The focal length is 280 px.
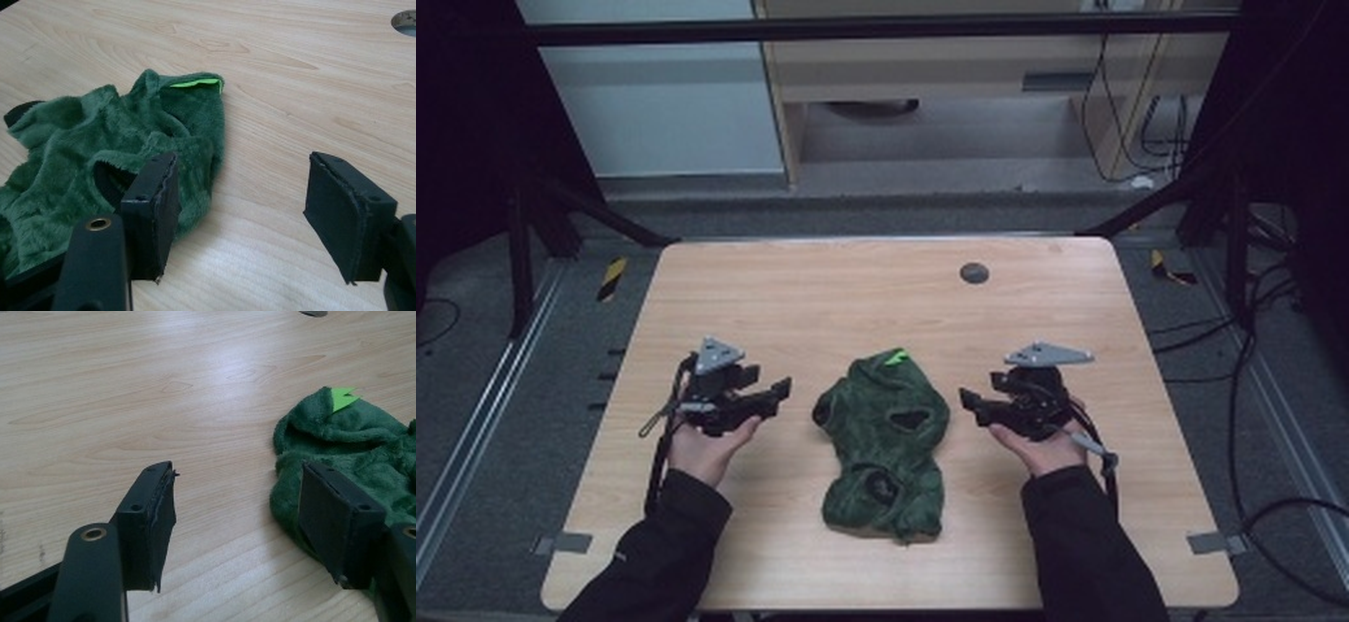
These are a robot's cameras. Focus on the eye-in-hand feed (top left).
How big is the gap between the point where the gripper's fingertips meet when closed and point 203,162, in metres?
0.066

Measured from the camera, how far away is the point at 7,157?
25.6 cm

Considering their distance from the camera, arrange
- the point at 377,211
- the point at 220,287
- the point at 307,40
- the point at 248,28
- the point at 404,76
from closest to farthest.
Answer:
the point at 377,211 < the point at 220,287 < the point at 404,76 < the point at 307,40 < the point at 248,28

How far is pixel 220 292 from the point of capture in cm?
16.0

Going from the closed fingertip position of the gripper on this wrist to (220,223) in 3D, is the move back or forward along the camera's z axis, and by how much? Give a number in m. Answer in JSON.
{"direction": "forward", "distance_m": 0.072}

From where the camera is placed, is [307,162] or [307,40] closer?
[307,162]

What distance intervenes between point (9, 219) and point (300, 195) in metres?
0.190

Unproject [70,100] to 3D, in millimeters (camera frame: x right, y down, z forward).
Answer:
(-113, -46, 238)

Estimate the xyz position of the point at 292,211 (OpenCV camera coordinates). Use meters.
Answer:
(0.055, 0.036, 0.179)

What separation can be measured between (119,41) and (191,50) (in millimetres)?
98

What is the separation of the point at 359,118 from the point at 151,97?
16.8 centimetres

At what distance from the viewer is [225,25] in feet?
1.055

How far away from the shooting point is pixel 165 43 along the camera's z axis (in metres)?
0.320

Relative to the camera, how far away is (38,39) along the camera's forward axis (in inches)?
14.91

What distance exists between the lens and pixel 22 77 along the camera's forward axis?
0.330 metres

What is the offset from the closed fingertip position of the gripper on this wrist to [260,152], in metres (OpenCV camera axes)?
(0.026, -0.009, 0.098)

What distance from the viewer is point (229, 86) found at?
25.9cm

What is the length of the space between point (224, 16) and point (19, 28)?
0.972 feet

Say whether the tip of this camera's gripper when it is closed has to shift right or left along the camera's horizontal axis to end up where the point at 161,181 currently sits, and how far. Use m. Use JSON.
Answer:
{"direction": "left", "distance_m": 0.027}

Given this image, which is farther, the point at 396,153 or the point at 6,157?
the point at 6,157

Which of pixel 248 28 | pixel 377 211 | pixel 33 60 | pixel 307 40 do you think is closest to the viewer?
pixel 377 211

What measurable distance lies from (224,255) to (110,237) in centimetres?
11.9

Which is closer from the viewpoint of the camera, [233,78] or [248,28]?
[233,78]

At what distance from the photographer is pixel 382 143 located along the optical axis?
196 mm

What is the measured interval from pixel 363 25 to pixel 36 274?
0.331 meters

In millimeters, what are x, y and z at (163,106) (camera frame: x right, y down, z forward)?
(-36, -39, 229)

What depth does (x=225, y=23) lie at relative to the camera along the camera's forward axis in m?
0.323
